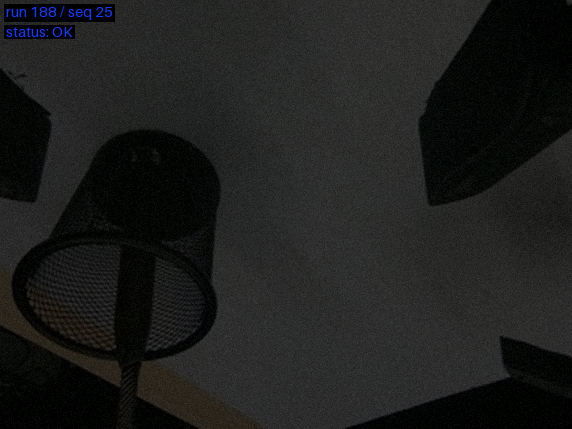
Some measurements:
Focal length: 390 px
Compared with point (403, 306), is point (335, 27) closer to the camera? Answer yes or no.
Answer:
yes
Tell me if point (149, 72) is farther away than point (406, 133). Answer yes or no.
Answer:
no
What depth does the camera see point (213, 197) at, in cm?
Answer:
23.3 cm
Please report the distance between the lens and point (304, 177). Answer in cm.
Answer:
25.7 cm
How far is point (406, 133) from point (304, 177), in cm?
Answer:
6.9 cm
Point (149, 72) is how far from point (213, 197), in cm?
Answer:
7.8 cm
